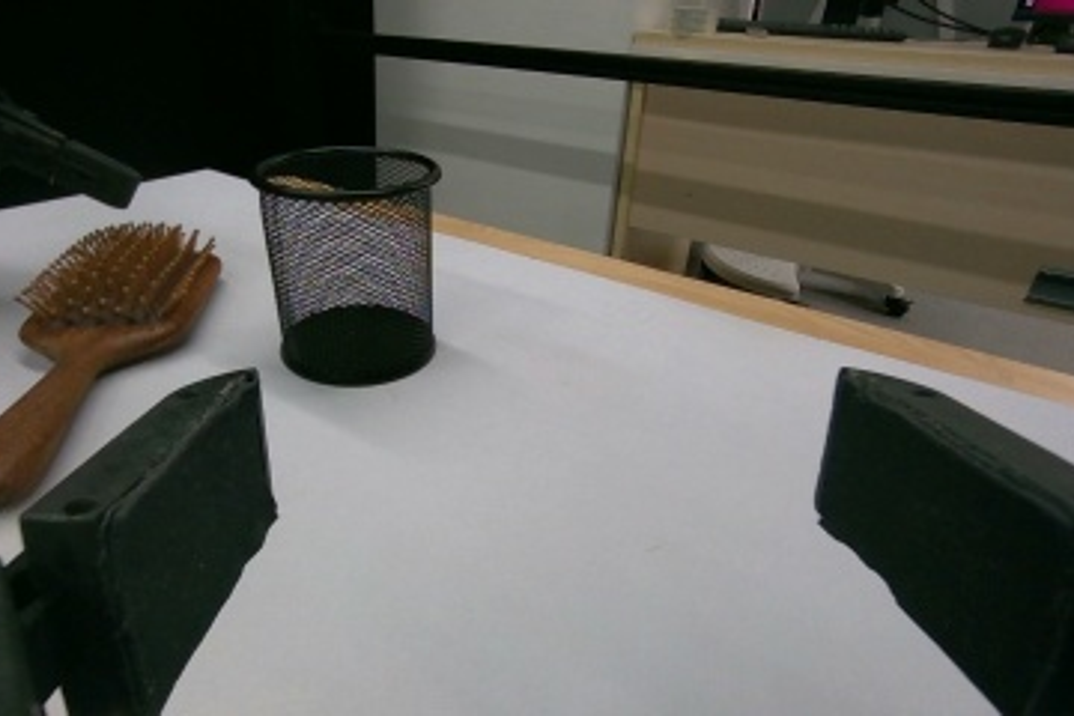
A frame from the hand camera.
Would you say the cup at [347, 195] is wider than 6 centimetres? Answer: yep
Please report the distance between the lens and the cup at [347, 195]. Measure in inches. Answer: The cup at [347, 195] sits about 10.8 inches away.
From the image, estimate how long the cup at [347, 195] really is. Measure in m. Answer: Maybe 0.124 metres.
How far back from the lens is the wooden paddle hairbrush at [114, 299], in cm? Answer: It's 34.3 centimetres away.
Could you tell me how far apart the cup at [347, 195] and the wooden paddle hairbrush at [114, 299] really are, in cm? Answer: Looks like 16.0 centimetres.
